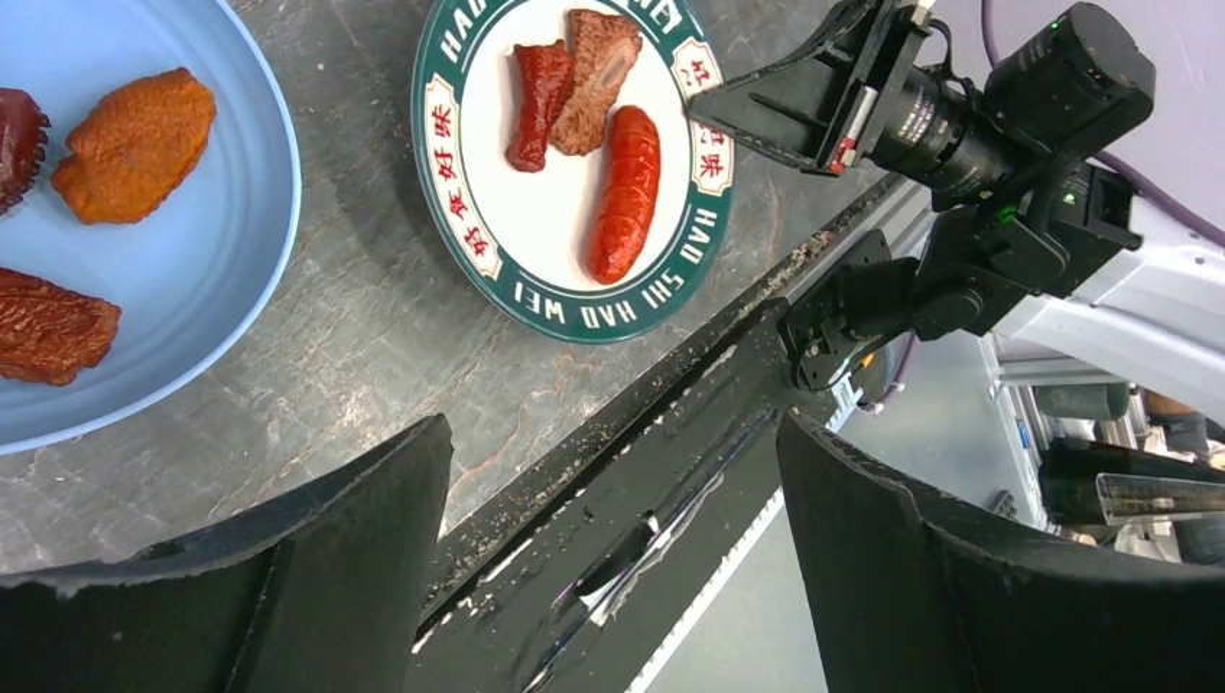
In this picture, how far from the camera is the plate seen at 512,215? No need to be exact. 30 cm
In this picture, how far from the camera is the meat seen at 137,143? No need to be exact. 22 cm
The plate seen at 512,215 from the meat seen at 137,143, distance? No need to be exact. 14 cm
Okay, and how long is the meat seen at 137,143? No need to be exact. 6 cm
